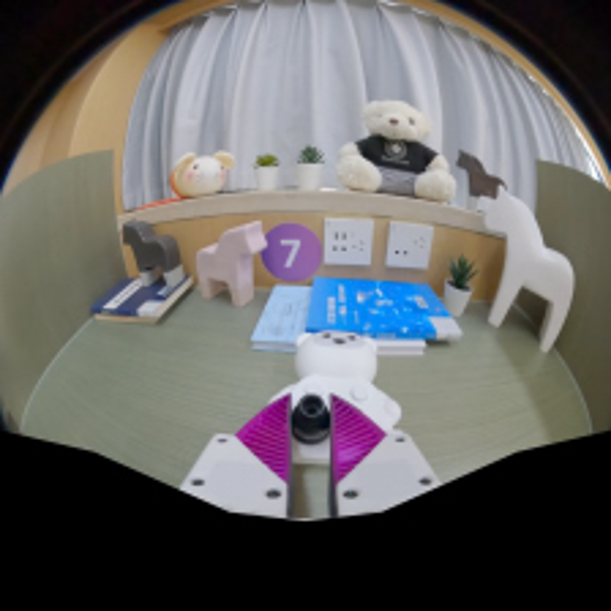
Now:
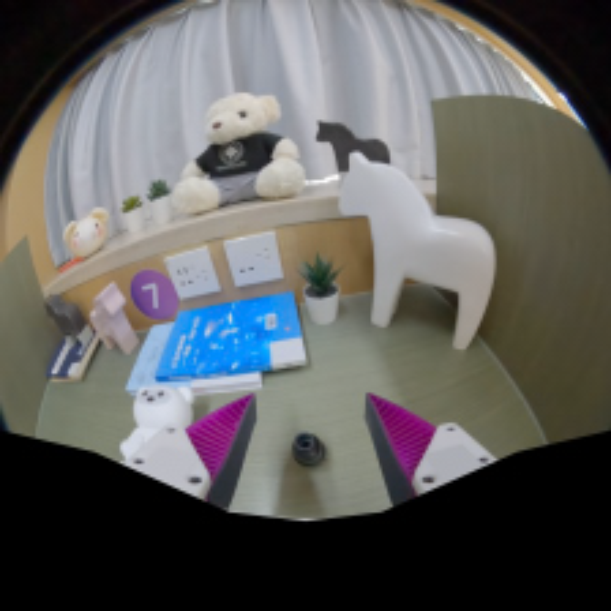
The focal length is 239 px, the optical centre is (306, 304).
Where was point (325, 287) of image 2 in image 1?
[461, 286]
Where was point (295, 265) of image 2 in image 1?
[438, 261]
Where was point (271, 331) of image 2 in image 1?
[425, 309]
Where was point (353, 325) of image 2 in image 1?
[476, 321]
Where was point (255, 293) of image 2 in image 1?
[397, 277]
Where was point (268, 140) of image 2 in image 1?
[426, 151]
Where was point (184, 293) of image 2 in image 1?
[331, 258]
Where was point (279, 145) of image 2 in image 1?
[437, 159]
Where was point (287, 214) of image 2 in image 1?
[444, 215]
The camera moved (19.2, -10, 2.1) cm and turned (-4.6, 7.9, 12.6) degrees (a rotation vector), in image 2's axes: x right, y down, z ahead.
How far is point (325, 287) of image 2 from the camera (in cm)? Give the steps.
In image 1: (461, 286)
Lens distortion: too large to triangulate
Depth by eye ~ 38.9 cm
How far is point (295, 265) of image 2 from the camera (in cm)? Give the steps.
In image 1: (438, 261)
Lens distortion: too large to triangulate
Depth by eye ~ 41.4 cm
